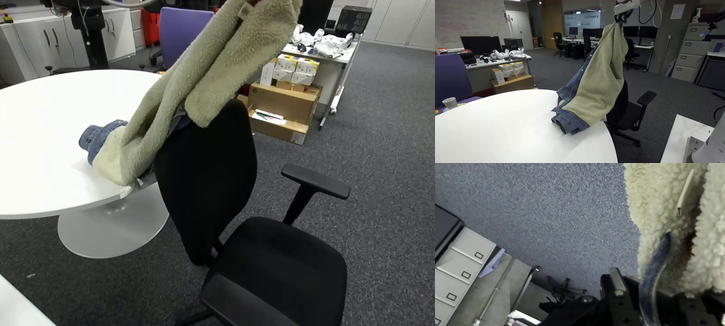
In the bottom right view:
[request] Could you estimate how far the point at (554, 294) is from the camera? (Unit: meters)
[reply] 3.549 meters
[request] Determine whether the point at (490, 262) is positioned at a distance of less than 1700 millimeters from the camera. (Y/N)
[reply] N
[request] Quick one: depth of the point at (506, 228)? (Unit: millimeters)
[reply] 2689 millimeters
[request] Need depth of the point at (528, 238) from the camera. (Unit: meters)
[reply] 2.709 meters
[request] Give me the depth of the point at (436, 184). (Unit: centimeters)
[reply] 243.0 centimeters
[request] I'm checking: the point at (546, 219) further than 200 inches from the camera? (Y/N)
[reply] N
